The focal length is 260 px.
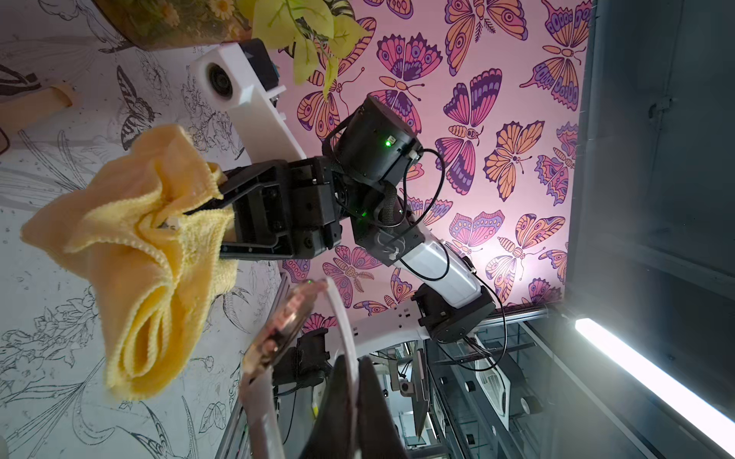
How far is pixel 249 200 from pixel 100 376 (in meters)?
0.20

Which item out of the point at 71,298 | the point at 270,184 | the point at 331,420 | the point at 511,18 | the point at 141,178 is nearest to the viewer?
the point at 331,420

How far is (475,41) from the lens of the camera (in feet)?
2.10

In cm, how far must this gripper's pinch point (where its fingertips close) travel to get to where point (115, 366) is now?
9.6

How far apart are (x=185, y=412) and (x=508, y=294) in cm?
91.9

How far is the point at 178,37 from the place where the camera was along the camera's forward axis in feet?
1.03

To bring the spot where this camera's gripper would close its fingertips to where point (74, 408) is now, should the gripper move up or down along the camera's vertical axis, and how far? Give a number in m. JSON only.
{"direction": "down", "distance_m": 0.079}

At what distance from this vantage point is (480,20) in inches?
24.60

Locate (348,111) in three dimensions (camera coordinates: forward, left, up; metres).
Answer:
(0.677, 0.016, 0.279)

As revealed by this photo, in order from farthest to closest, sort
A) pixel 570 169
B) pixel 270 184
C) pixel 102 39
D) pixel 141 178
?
pixel 570 169 → pixel 102 39 → pixel 270 184 → pixel 141 178

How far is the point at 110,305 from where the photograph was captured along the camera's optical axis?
0.340ft

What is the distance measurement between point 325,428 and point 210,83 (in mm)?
199

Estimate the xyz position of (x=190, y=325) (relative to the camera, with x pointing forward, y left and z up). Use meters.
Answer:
(0.124, 0.079, -0.045)

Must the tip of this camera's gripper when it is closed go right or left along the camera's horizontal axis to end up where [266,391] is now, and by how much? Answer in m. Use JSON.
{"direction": "left", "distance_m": 0.026}

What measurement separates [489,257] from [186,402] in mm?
827

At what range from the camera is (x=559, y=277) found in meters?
0.86

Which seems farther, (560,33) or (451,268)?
(560,33)

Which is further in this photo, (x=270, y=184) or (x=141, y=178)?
(x=270, y=184)

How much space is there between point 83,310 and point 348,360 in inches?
9.95

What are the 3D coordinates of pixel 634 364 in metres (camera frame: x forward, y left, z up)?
(0.659, -0.715, -0.335)

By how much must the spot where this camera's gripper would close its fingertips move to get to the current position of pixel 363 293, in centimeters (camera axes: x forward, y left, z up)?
(74.6, -2.6, -15.8)

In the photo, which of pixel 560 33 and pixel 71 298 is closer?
pixel 71 298

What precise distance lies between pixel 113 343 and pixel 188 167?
2.94 inches

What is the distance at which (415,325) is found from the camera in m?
0.45

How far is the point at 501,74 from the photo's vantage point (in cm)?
66.5

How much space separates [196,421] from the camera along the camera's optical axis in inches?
12.56

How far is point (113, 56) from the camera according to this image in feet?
0.92
